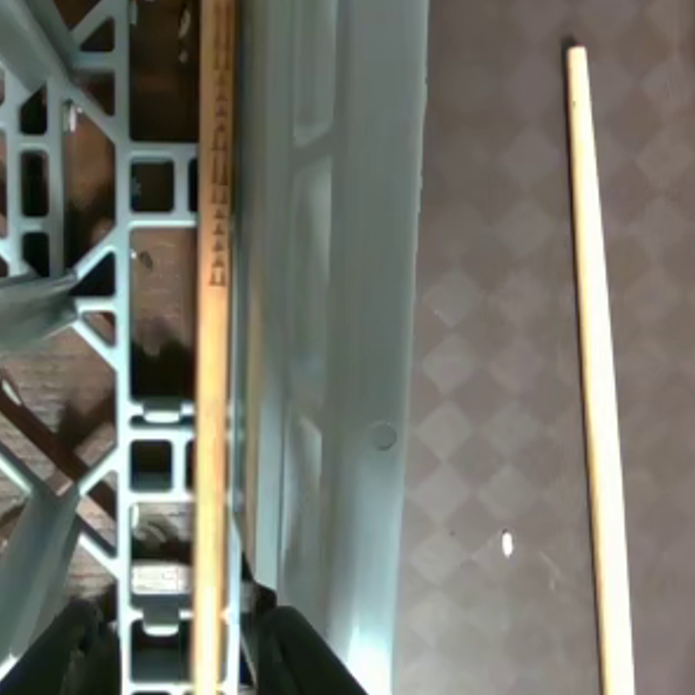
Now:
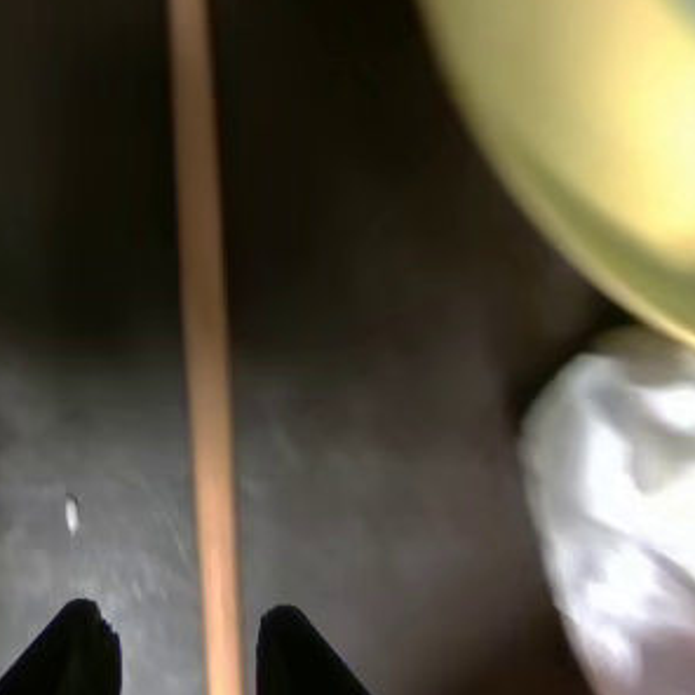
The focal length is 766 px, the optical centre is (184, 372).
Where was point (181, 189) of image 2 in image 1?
[578, 315]
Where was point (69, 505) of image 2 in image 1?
[505, 536]
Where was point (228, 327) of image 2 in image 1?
[610, 404]
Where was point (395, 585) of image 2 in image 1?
out of view
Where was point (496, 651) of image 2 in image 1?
out of view
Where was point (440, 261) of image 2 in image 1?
out of view
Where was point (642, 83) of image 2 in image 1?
out of view
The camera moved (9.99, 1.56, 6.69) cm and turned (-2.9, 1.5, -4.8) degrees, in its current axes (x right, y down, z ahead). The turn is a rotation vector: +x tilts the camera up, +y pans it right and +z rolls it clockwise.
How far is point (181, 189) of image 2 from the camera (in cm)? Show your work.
Match in image 1: (578, 315)
Lens distortion: small
Corrected for the turn = (578, 315) rotated by (2.9, -1.5, 4.8) degrees = (559, 309)
Shift in x = 559 - 181 = 378 px
Pixels from centre = 559 - 184 = 375 px
Depth = (focal length * move right - pixels from centre * move ahead) / shift = (766 * 9.99 - 375 * 6.69) / 378 = (7652.34 - 2508.75) / 378 = 5143.59 / 378 = 13.6 cm
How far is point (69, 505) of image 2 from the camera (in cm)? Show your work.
Match in image 1: (505, 536)
Lens distortion: small
Corrected for the turn = (505, 536) rotated by (2.9, -1.5, 4.8) degrees = (466, 519)
Shift in x = 466 - 69 = 397 px
Pixels from centre = 466 - 184 = 282 px
Depth = (focal length * move right - pixels from centre * move ahead) / shift = (766 * 9.99 - 282 * 6.69) / 397 = (7652.34 - 1886.58) / 397 = 5765.76 / 397 = 14.5 cm
